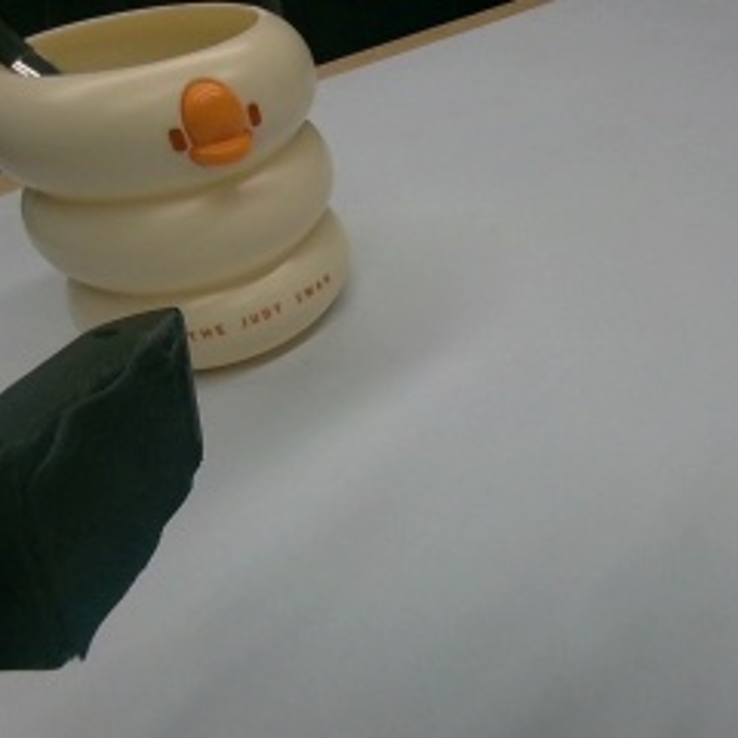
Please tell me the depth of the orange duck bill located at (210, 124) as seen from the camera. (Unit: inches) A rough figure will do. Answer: 7 in
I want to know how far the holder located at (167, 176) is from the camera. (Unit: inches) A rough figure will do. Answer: 7 in
